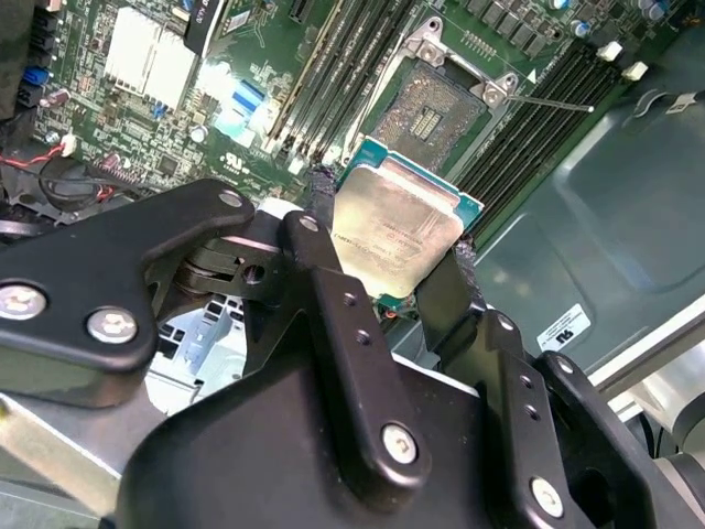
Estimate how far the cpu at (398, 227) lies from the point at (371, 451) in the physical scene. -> 0.093 m
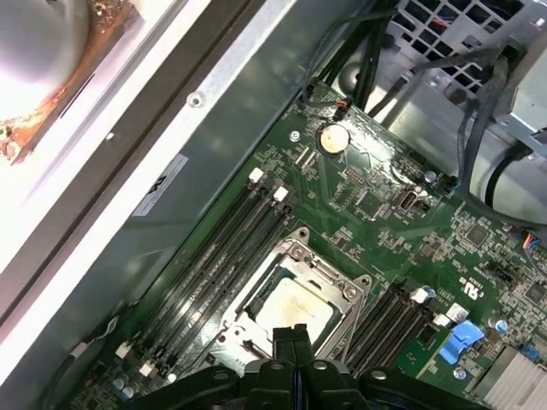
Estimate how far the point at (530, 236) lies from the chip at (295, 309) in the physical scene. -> 0.163 m
